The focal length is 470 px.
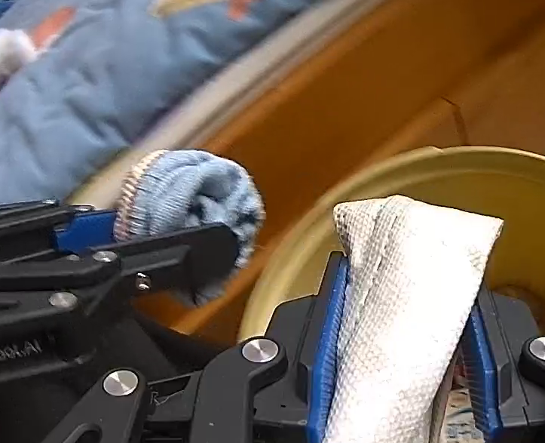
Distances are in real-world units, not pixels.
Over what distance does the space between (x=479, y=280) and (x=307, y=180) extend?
296 mm

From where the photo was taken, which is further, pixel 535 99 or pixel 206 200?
pixel 535 99

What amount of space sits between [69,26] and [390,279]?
1.791 ft

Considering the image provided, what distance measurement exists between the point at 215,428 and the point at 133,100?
0.304 m

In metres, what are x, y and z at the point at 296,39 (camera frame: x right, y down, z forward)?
(0.014, -0.133, 0.324)

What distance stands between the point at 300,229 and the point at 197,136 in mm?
101

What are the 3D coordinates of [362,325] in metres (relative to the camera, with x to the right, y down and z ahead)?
(0.018, 0.021, 0.092)

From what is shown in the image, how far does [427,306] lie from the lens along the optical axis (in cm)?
8.8

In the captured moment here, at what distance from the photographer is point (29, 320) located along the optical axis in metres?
0.096

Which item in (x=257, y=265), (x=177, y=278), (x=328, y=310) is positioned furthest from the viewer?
(x=257, y=265)

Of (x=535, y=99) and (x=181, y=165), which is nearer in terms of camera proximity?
(x=181, y=165)

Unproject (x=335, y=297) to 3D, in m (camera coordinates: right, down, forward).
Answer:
(0.013, 0.017, 0.101)

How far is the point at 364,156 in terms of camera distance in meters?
0.392

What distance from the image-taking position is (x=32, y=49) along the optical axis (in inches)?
20.60

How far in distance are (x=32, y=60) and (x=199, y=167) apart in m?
0.488

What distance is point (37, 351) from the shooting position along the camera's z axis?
0.100 m

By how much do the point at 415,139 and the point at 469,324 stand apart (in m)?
0.321

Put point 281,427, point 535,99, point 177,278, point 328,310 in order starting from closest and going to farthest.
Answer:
point 281,427 < point 328,310 < point 177,278 < point 535,99

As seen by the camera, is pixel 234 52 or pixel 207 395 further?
pixel 234 52

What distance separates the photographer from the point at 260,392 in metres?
0.080

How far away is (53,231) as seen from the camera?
175mm

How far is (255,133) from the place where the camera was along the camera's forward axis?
33.4cm

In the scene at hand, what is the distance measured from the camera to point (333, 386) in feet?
0.286
